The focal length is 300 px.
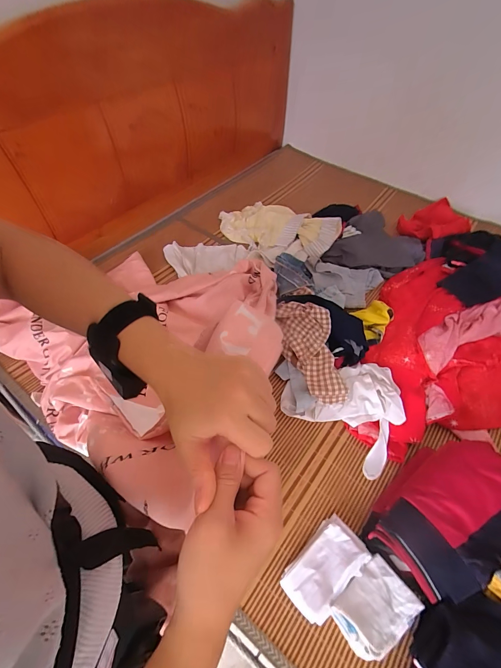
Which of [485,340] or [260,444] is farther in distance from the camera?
[485,340]

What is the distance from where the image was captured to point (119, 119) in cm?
107.9

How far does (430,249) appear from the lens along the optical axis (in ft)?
3.80

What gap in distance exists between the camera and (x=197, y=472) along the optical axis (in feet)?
0.67

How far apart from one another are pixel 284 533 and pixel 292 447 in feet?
0.64

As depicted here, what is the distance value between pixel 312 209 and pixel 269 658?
1468 millimetres

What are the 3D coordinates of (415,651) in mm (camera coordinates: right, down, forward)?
(290, 560, 506)

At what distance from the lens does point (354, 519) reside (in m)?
0.67

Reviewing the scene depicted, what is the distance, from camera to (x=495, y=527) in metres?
0.55

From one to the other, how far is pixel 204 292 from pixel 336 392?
536 mm

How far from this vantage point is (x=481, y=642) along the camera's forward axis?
19.27 inches

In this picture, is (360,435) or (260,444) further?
(360,435)

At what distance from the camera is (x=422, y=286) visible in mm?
1084

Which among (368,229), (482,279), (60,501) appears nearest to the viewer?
(60,501)

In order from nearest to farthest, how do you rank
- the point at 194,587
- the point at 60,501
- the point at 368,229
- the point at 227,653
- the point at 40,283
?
the point at 194,587
the point at 40,283
the point at 60,501
the point at 227,653
the point at 368,229

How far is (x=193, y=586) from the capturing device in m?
0.18

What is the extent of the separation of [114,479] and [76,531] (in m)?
0.10

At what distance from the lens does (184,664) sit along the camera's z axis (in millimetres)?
164

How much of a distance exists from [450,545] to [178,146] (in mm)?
1465

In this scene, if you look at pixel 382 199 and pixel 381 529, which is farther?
pixel 382 199

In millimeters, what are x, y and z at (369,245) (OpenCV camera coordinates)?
(462, -340, 1216)

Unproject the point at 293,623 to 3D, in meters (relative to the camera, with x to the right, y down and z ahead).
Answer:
(0.083, 0.564, 0.556)

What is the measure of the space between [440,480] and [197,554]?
1.926ft
